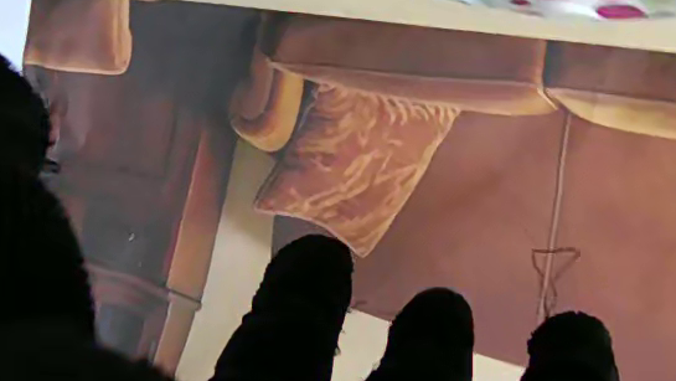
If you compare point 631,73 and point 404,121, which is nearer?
point 631,73

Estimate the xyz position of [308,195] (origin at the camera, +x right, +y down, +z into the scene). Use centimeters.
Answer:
(-4.0, 0.5, 90.7)

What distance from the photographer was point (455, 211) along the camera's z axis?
0.831m

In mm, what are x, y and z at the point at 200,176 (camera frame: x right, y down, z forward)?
(-188, -20, 918)

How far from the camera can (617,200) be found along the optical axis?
0.711 meters

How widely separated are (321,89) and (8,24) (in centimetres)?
51.8

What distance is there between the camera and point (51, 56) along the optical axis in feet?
3.097

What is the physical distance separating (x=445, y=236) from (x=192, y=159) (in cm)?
35.1

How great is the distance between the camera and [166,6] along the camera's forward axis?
908mm

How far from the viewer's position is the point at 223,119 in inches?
35.86

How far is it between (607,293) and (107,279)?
631mm

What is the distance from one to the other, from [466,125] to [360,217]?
0.605ft

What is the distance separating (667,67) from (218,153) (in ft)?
1.784

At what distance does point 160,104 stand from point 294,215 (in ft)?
0.790

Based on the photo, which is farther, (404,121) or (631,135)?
(404,121)

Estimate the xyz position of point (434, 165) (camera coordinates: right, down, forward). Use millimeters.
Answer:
(119, -33, 854)

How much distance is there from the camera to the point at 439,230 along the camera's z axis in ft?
2.769

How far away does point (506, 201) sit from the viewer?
792mm

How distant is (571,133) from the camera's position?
0.745 m

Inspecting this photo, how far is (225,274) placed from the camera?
0.923m

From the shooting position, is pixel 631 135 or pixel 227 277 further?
pixel 227 277
